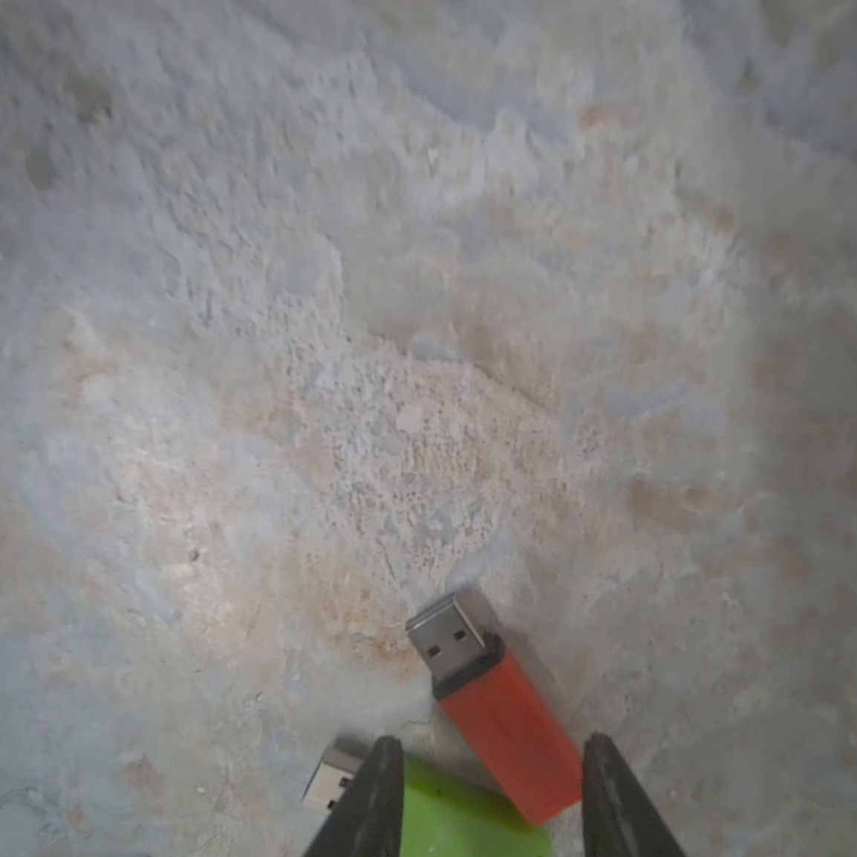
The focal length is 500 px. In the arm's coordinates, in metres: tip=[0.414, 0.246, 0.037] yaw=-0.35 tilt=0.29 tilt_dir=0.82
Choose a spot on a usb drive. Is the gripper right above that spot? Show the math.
Usb drive: at (504, 725)
Spot straight below the gripper: (488, 724)
Offset right in the picture ≈ 0.004 m
Offset up in the picture ≈ -0.001 m
Picture right, in the arm's axes = (cos(yaw), sin(yaw)) = (cos(-0.35), sin(-0.35)) = (0.939, -0.343)
Picture up, in the arm's axes = (-sin(yaw), cos(yaw)) = (0.343, 0.939)
Move = offset right × picture right + offset up × picture up = 0.004 × (0.939, -0.343) + (-0.001) × (0.343, 0.939) = (0.003, -0.002) m
Target = tip + move = (0.414, 0.246) + (0.003, -0.002) = (0.417, 0.244) m
Distance to move = √(0.003² + (-0.002)²) = 0.004 m
Lined up (within 0.02 m)? 0.004 < 0.02, so yes
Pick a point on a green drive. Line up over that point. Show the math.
Green drive: at (469, 838)
Spot straight below the gripper: (488, 724)
Offset right in the picture ≈ -0.004 m
Offset up in the picture ≈ -0.028 m
Picture right, in the arm's axes = (cos(yaw), sin(yaw)) = (cos(-0.35), sin(-0.35)) = (0.939, -0.343)
Picture up, in the arm's axes = (-sin(yaw), cos(yaw)) = (0.343, 0.939)
Move = offset right × picture right + offset up × picture up = -0.004 × (0.939, -0.343) + (-0.028) × (0.343, 0.939) = (-0.013, -0.025) m
Target = tip + move = (0.414, 0.246) + (-0.013, -0.025) = (0.401, 0.221) m
Distance to move = √((-0.013)² + (-0.025)²) = 0.028 m
Already lined up (within 0.02 m)? 0.028 ≥ 0.02, so no
